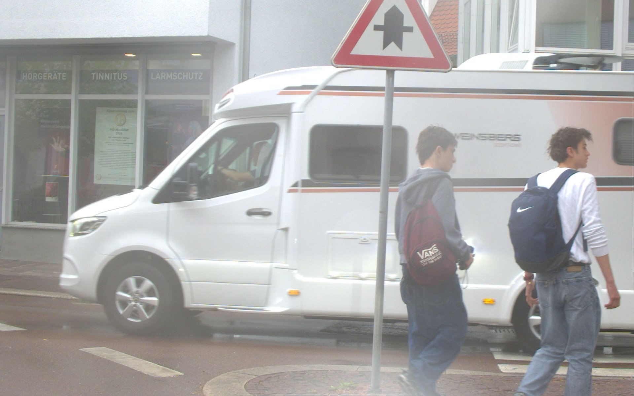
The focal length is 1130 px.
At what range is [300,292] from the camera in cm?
1070

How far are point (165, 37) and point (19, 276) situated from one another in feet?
12.7

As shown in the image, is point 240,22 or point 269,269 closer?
point 269,269

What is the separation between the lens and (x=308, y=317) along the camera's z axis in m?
10.5

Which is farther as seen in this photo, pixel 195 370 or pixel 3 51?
pixel 3 51

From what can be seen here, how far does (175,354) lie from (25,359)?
1598 millimetres

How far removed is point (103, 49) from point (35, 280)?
3.62 meters

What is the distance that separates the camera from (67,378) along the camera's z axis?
27.9ft

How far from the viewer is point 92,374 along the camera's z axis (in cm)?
871

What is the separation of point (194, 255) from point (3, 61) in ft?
32.2

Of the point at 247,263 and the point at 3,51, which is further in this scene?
the point at 3,51

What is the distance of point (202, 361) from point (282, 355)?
121 centimetres

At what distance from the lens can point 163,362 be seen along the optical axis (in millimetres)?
9244

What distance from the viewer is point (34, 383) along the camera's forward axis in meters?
8.16

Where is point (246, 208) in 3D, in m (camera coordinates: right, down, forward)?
(-0.65, 0.14, 10.78)

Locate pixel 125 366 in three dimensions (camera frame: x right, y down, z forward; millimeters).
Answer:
(-1513, 1373, 9063)

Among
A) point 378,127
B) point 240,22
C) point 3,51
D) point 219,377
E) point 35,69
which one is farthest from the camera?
point 35,69

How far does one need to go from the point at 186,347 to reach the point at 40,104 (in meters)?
12.1

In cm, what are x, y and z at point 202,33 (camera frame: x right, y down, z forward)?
(-155, -220, 1565)

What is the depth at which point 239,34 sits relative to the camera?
16313mm

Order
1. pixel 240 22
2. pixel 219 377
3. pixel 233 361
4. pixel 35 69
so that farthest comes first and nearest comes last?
pixel 35 69
pixel 240 22
pixel 233 361
pixel 219 377

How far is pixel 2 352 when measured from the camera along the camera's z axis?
371 inches

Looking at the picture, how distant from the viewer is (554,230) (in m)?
6.15
